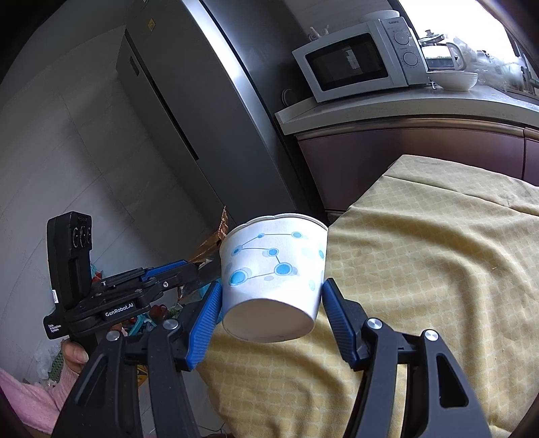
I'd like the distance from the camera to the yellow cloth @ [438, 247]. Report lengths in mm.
The yellow cloth @ [438, 247] sits about 155 mm away.
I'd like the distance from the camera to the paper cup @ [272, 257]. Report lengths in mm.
The paper cup @ [272, 257] sits about 113 mm away.
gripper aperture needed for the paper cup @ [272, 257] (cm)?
That'd be about 6.0 cm.
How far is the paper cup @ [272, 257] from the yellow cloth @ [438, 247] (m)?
I'd say 0.170 m.
